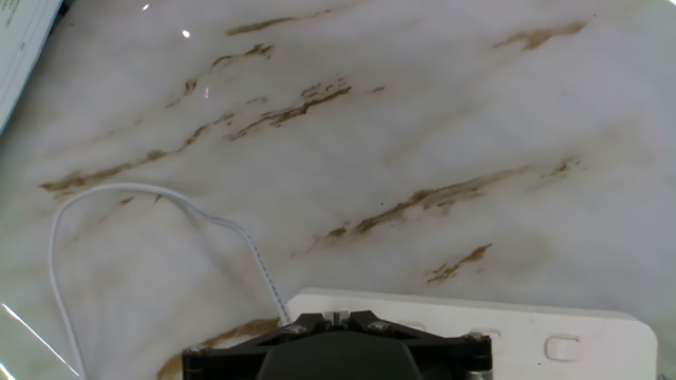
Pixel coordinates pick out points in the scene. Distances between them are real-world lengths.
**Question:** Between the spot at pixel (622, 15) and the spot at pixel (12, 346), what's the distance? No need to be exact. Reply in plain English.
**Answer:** I'd say 0.47 m.

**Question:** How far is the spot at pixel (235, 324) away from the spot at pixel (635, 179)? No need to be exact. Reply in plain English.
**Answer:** It's about 0.27 m.

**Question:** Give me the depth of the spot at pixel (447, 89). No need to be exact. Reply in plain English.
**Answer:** Roughly 0.30 m.

